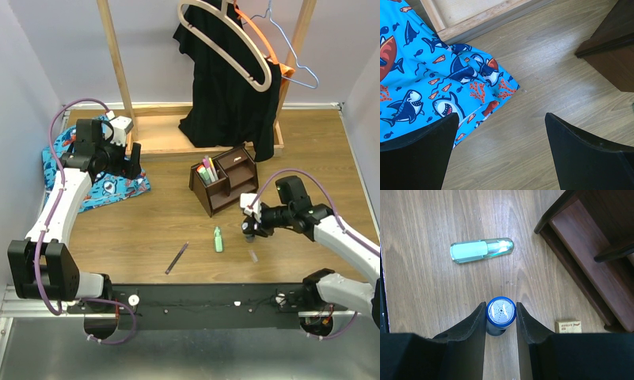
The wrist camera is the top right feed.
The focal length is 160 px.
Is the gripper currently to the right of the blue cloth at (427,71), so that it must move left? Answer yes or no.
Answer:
yes
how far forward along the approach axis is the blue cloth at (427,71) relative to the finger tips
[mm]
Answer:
133
